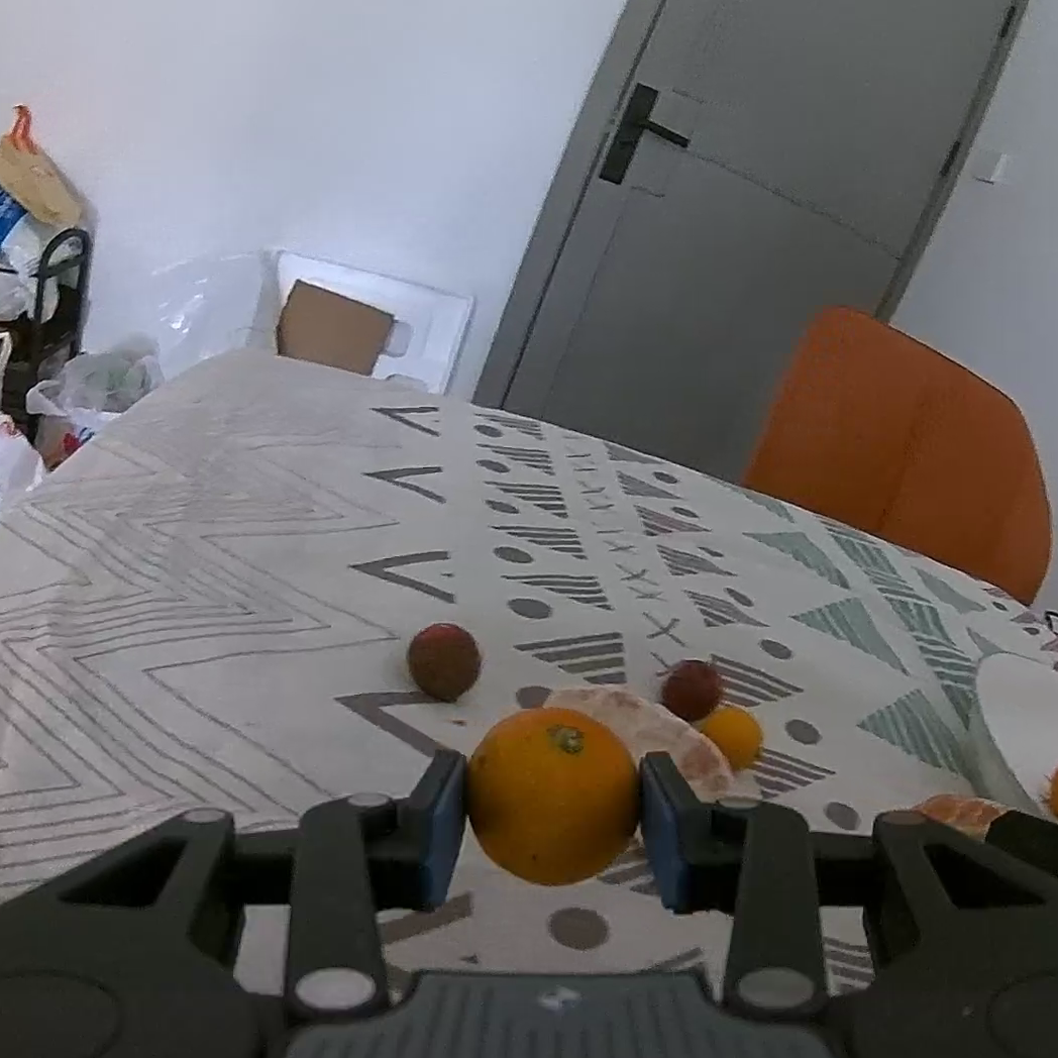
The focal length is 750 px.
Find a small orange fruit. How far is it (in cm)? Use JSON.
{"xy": [550, 775], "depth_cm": 13.1}
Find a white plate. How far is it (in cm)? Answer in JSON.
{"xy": [1032, 721], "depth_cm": 37.7}
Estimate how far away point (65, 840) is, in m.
0.157
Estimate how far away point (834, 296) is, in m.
1.629
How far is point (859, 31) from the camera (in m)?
1.251
